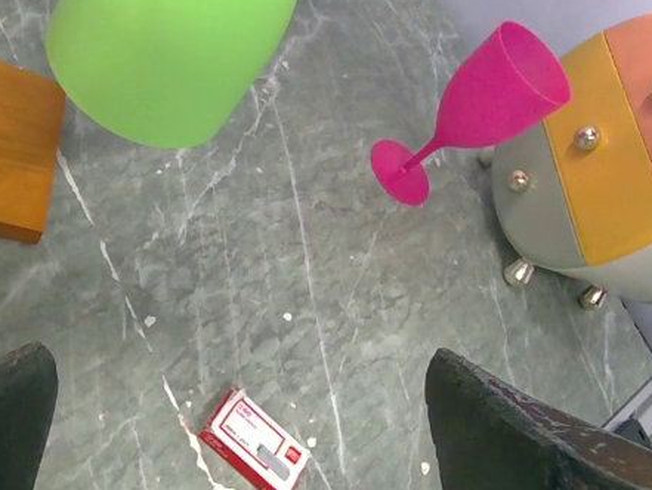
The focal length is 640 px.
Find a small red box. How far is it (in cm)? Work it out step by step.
Pixel: (241, 433)
Edges: (216, 409), (296, 481)
Apparent span = √((296 - 216)² + (481 - 409)²) = 108 px
Real span ≈ 7.1 cm
Depth = focal length × real span / apparent span = 640 × 7.1 / 108 = 42.1 cm
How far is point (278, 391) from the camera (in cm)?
45.4
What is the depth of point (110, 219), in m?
0.439
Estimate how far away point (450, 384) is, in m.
0.129
